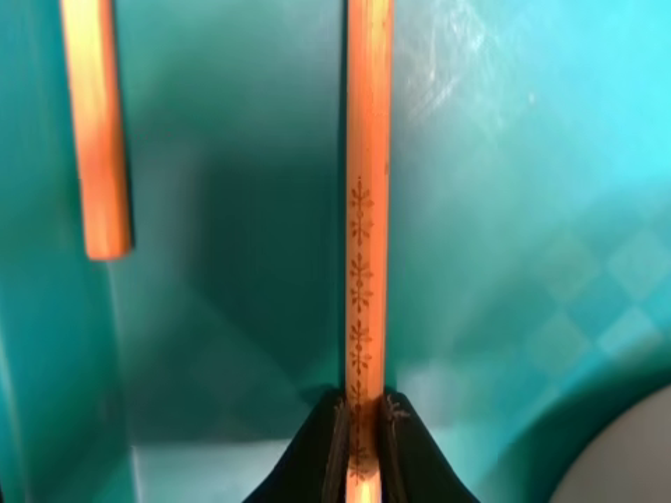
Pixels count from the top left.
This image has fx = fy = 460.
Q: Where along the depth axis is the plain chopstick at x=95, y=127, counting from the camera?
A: approximately 8.0 cm
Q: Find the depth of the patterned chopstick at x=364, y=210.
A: approximately 8.5 cm
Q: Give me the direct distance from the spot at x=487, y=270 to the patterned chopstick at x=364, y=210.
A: approximately 2.9 cm
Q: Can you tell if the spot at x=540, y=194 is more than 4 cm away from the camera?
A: yes
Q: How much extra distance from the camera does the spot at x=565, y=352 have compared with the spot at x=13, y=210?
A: approximately 2.2 cm
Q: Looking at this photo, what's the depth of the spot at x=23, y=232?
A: approximately 7.7 cm
